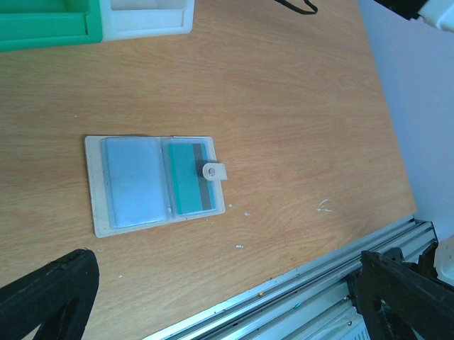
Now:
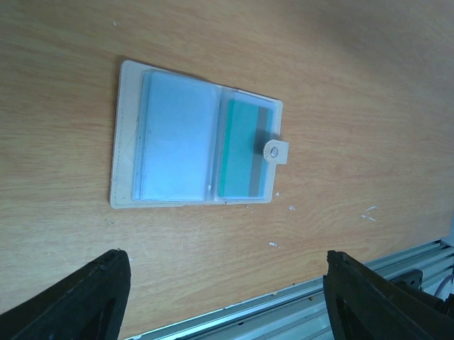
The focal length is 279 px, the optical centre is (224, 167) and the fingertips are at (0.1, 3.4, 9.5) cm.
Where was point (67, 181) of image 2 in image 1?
[62, 225]
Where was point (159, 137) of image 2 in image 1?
[121, 181]
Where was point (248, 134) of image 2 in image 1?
[190, 165]
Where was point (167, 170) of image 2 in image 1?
[132, 202]
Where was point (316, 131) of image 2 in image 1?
[248, 151]
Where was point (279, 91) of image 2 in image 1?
[207, 130]
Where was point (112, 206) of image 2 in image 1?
[97, 236]
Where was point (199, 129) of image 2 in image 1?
[149, 169]
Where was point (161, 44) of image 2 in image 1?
[109, 120]
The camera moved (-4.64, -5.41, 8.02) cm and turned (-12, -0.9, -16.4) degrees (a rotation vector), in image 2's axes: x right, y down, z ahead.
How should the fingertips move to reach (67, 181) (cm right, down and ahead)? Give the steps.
In image 1: (62, 225)
Lens distortion: small
Corrected for the turn = (62, 225) rotated by (12, 0.9, 16.4) degrees = (67, 120)
Disparity in y = 120 − 181 = -61 px
Pixels from centre = 120 − 167 = -47 px
Depth = (focal length × move down − pixels from centre × move ahead) / disparity = (279 × (-5.41) − (-47) × 8.02) / (-61) = (-1509.39 − (-376.94)) / (-61) = -1132.45 / (-61) = 18.6 cm
Right of the camera ≈ -10.7 cm
Down from the camera ≈ 0.9 cm
From the fingertips = (right, down, depth) − fingertips = (-10.7, 0.9, 18.6) − (0.1, 3.4, 9.5) = (-10.8, -2.5, 9.1) cm
Between the fingers? no
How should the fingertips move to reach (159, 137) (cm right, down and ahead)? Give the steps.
In image 1: (121, 181)
Lens distortion: small
Corrected for the turn = (121, 181) rotated by (12, 0.9, 16.4) degrees = (132, 93)
Disparity in y = 93 − 137 = -44 px
Pixels from centre = 93 − 167 = -74 px
Depth = (focal length × move down − pixels from centre × move ahead) / disparity = (279 × (-5.41) − (-74) × 8.02) / (-44) = (-1509.39 − (-593.48)) / (-44) = -915.91 / (-44) = 20.8 cm
Right of the camera = (x − centre x) × depth / focal length = (159 − 224) × 20.8 / 279 = -4.8 cm
Down from the camera = (y − centre y) × depth / focal length = (137 − 167) × 20.8 / 279 = -2.2 cm
From the fingertips = (right, down, depth) − fingertips = (-4.8, -2.2, 20.8) − (0.1, 3.4, 9.5) = (-4.9, -5.6, 11.3) cm
Between the fingers? no
